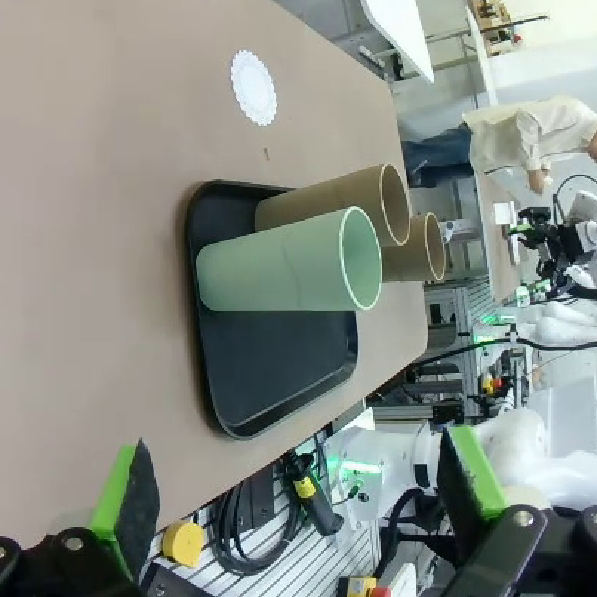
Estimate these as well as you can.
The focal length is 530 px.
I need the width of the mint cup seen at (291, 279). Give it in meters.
0.073m.
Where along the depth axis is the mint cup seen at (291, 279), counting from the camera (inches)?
17.2in.
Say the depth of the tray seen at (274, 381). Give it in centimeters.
59.3cm.
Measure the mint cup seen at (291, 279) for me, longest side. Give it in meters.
0.172m.
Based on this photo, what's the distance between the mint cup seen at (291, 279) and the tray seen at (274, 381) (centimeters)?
20.1cm.
